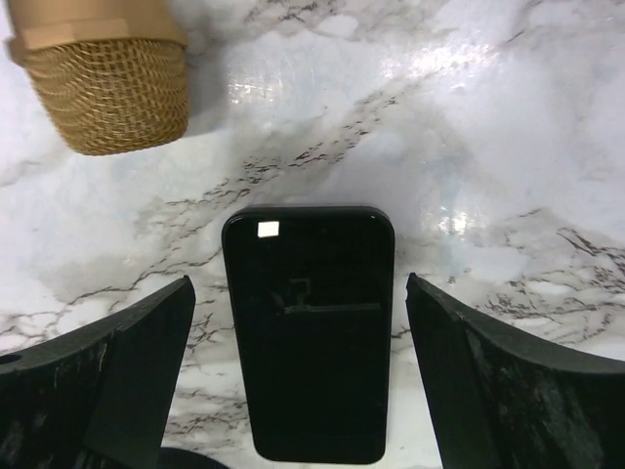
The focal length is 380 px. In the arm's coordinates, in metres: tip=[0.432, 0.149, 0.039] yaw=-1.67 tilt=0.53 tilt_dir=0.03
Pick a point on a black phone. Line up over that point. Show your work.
Black phone: at (309, 269)
Where the gripper would land: (303, 269)
Gap right in the image ~ 0.002 m
Gap up in the image ~ 0.000 m
Image right, in the arm's axes = (cos(yaw), sin(yaw)) = (cos(-1.67), sin(-1.67)) = (-0.099, -0.995)
Image up, in the arm's axes = (-sin(yaw), cos(yaw)) = (0.995, -0.099)
Move = gap right * image right + gap up * image up = 0.002 * (-0.099, -0.995) + 0.000 * (0.995, -0.099) = (0.000, -0.002) m
New position = tip + move = (0.432, 0.149) + (0.000, -0.002) = (0.432, 0.147) m
Distance to move = sqrt(0.000**2 + (-0.002)**2) = 0.002 m
Lined up before the move (within 0.02 m)? 0.002 < 0.02, so yes
